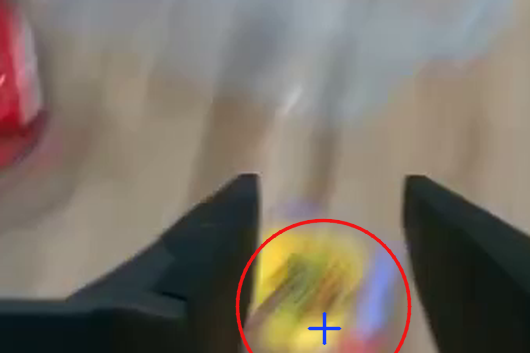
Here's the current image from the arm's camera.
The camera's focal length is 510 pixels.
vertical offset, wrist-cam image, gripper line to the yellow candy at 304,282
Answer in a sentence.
Measured in the wrist cam image, the yellow candy at 304,282's vertical distance from the end effector's aim line is 5.4 inches down.
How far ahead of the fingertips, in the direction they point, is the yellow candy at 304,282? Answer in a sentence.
The approach-axis offset between the TCP and the yellow candy at 304,282 is 5.8 inches.
